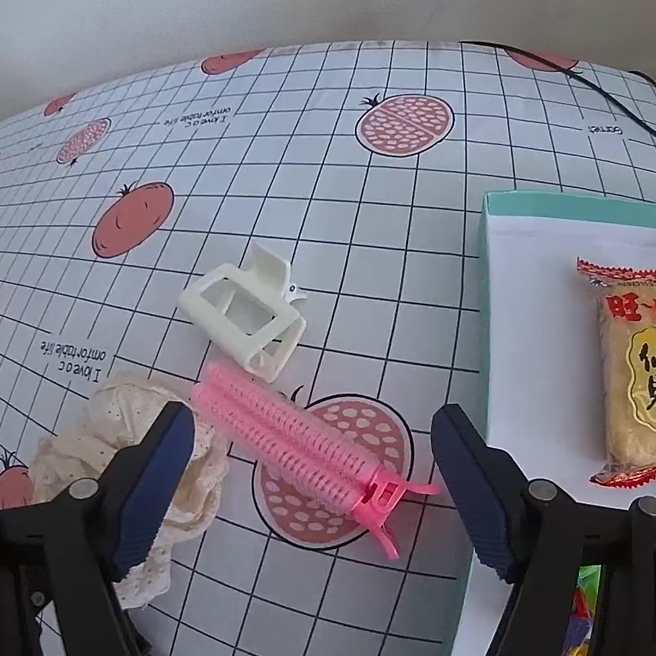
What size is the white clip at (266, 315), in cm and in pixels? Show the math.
Real span ≈ 5.3 cm
Edges: (213, 269), (297, 343)
Span in the image = √((297 - 213)² + (343 - 269)²) = 112 px
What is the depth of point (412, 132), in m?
0.240
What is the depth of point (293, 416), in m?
0.150
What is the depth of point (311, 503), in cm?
15.4
